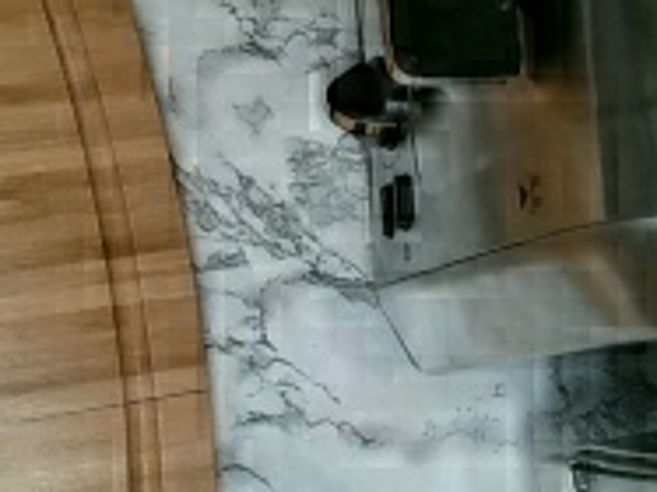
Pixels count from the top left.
Question: How far away does the point at (233,444) sit from the point where this was shot (centimeters)? A rough figure will do.
Answer: 35

Question: Which has the larger distance to the camera, the point at (560,61) or the point at (216,416)?
Answer: point at (216,416)

Question: Quick one: depth of the point at (26,321) (centimeters)? A rough figure will do.
Answer: 32

Question: Compute the depth of the point at (479,33) in camera coordinates. I need it in centimeters. A rough figure will do.
Answer: 22

Question: depth of the point at (444,405)
I need it in centimeters. A rough figure will do.
Answer: 37

Question: Is the point at (493,240) nearer than 13 cm to the camera or not?
Answer: no

